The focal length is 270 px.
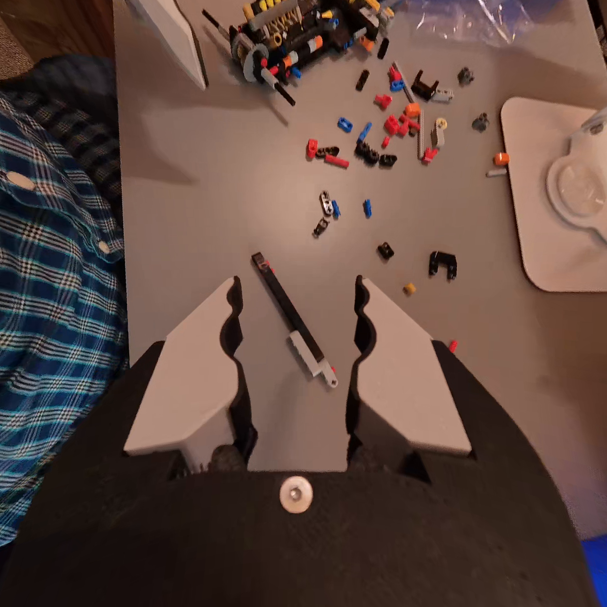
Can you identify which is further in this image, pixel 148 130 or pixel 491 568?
pixel 148 130

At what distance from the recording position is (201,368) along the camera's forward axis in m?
0.08

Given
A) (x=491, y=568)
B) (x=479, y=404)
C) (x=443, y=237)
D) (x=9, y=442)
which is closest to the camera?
(x=491, y=568)

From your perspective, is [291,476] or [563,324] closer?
[291,476]

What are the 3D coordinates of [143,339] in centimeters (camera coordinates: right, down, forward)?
(-12.2, 2.8, 20.6)

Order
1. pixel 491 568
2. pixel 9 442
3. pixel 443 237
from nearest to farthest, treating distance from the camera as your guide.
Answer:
pixel 491 568 < pixel 9 442 < pixel 443 237

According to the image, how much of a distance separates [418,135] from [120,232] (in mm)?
303

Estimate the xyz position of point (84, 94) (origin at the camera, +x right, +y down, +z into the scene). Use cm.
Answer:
(-23.4, -22.1, 28.9)

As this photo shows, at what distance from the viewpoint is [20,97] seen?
0.873 ft

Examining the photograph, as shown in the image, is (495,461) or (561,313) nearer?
(495,461)

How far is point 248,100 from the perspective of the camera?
10.06 inches

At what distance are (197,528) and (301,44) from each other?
0.34m

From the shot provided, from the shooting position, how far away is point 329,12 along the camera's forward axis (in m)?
0.28

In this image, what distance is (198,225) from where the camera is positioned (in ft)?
0.75

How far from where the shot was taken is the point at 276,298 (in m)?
0.23

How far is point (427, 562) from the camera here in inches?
1.65

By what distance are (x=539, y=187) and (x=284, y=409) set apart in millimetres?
360

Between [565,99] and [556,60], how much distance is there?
56mm

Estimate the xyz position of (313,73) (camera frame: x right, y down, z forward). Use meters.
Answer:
(0.009, -0.228, 0.275)

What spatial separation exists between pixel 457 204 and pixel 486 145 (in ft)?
0.28

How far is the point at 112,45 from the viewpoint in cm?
59.5

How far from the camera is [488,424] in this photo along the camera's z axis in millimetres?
67

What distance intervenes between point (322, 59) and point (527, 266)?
0.30 meters
